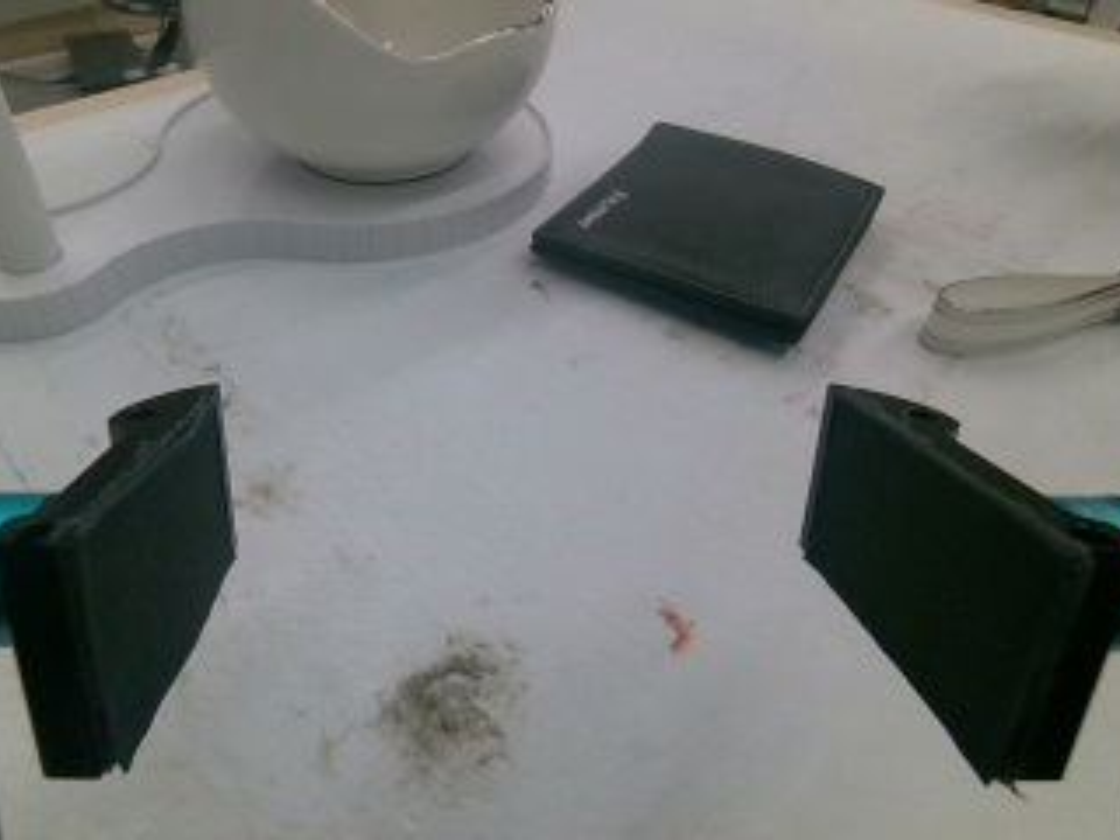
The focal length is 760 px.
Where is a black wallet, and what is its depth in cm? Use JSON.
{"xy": [715, 218], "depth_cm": 28.2}
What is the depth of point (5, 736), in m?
0.15
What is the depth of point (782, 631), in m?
0.17
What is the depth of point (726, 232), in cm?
27.5
